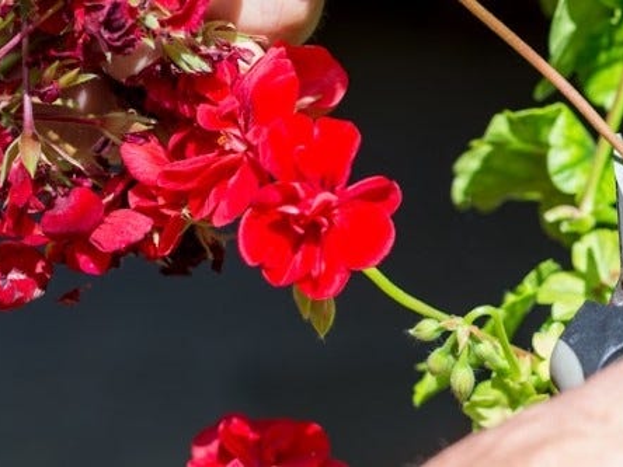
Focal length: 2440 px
<question>what depth is the red geranium flower located at <317, 211> at
1) 26.0 cm 2) 58.5 cm 3) 39.0 cm 4) 17.3 cm</question>
<answer>2) 58.5 cm</answer>
<question>Tell me how wide the red geranium flower located at <317, 211> is.
1) 6.1 cm 2) 4.4 cm</question>
<answer>2) 4.4 cm</answer>
